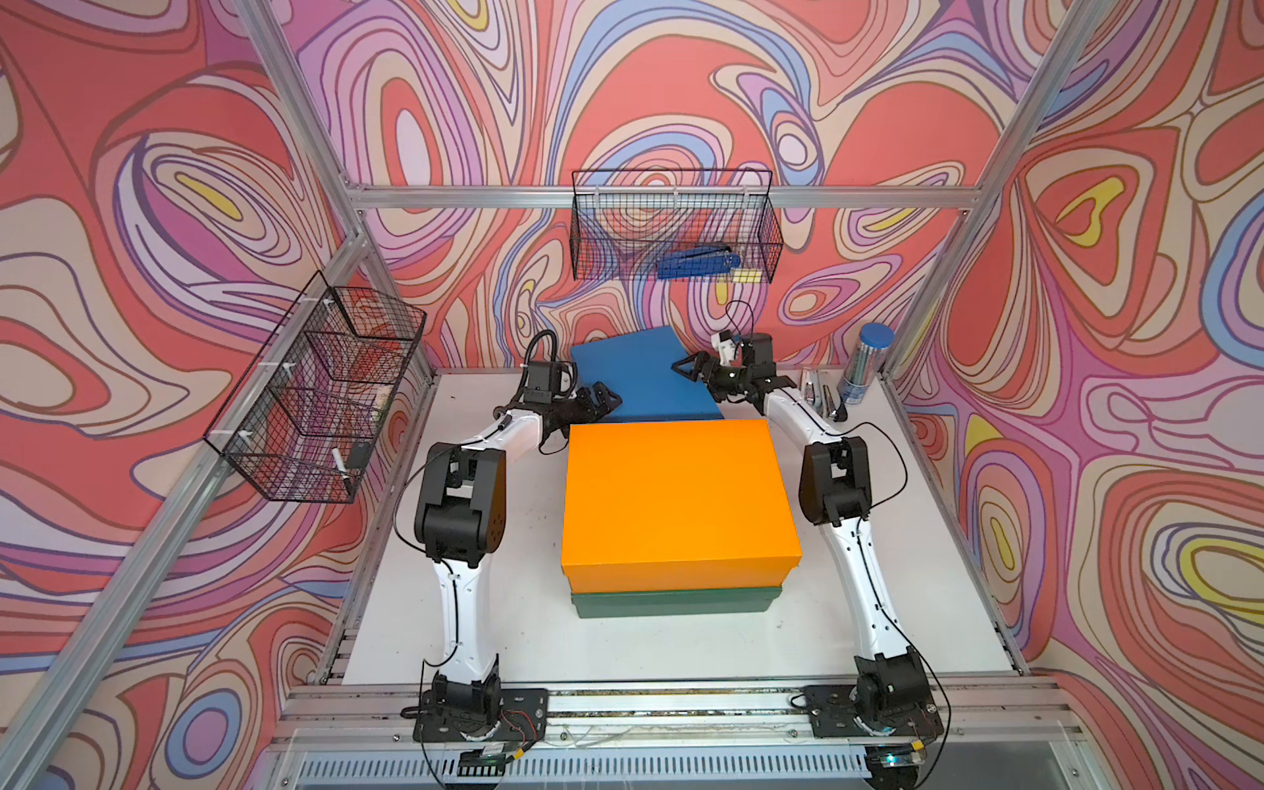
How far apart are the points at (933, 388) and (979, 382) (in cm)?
16.0
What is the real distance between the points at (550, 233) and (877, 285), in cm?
73.4
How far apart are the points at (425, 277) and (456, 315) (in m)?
0.109
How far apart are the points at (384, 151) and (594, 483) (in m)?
0.702
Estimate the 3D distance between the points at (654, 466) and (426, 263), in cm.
68.0
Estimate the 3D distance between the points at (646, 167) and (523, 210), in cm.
25.8
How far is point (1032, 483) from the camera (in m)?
0.808
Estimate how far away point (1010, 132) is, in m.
0.823
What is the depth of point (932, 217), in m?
0.962
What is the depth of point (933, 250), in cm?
102.1
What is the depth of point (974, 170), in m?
0.891
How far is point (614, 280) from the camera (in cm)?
109.0
